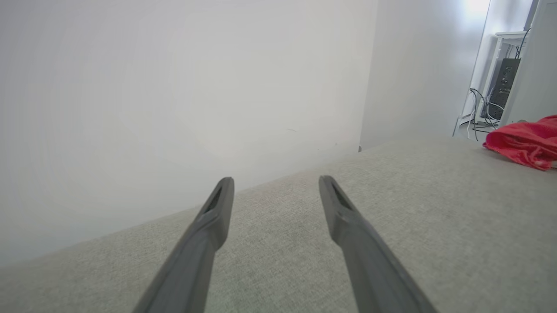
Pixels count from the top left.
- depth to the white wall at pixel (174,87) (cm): 33
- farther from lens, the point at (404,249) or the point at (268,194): point at (268,194)
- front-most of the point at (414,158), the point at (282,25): point at (414,158)
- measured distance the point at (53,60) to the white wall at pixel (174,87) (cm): 14
